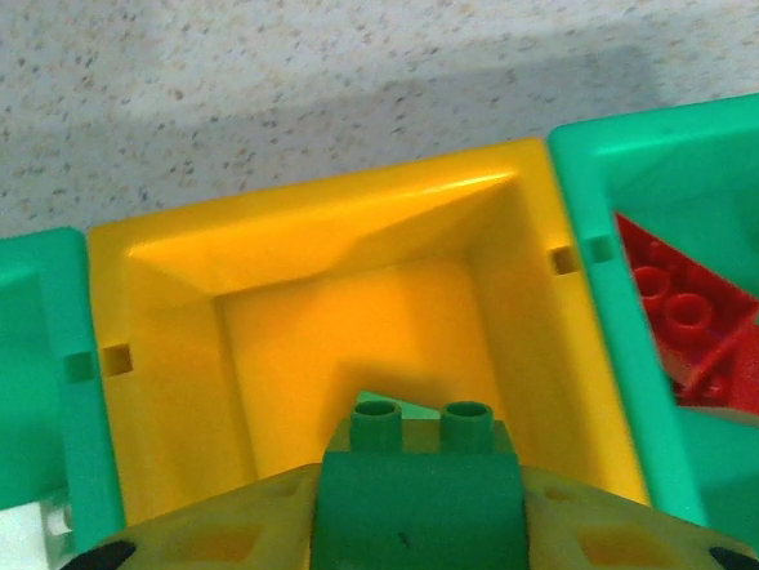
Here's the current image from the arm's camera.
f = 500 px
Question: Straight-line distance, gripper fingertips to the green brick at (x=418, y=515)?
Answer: About 1.9cm straight-line.

